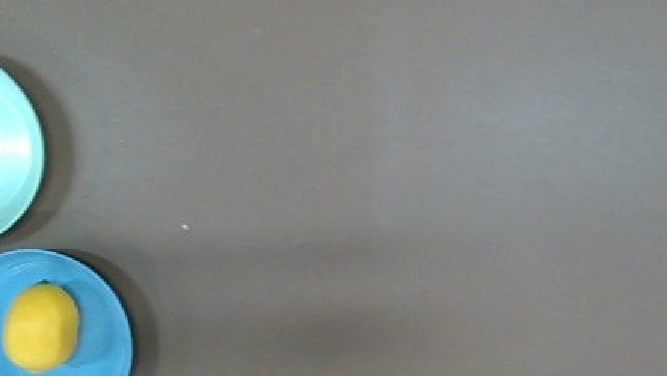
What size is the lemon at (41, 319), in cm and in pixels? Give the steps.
Real span ~ 8.8 cm
Opposite edges: (41, 283), (41, 372)
Apparent span = 372 - 283 = 89 px
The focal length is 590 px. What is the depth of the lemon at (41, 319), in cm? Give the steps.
Depth = focal length * real span / apparent span = 590 * 8.8 / 89 = 58.3 cm
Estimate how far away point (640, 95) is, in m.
0.572
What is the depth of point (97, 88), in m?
0.592
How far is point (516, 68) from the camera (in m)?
0.574
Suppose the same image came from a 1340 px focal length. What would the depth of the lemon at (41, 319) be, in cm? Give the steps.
Depth = focal length * real span / apparent span = 1340 * 8.8 / 89 = 132.5 cm
